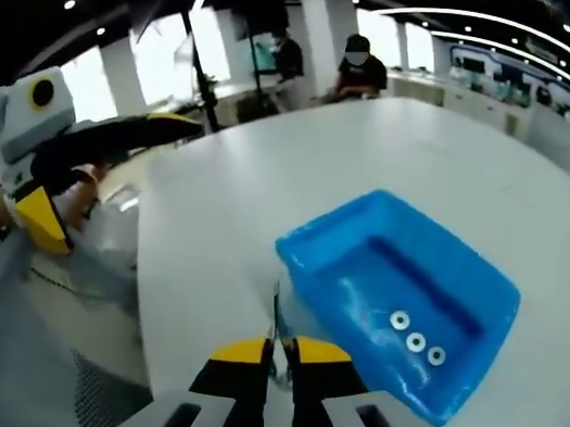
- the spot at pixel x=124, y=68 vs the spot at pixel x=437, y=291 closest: The spot at pixel x=437, y=291.
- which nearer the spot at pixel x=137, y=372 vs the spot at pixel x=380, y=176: The spot at pixel x=137, y=372.
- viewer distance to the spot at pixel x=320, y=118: 64.6 cm.
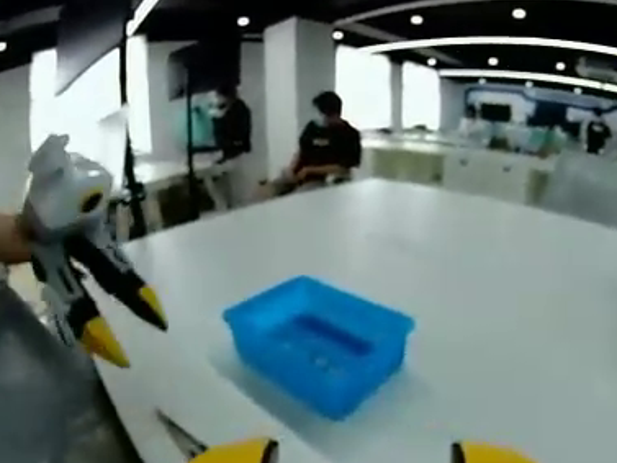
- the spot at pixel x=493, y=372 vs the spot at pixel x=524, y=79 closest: The spot at pixel x=493, y=372.
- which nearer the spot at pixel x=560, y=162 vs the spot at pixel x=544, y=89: The spot at pixel x=560, y=162.
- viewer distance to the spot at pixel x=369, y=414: 27.1 cm.
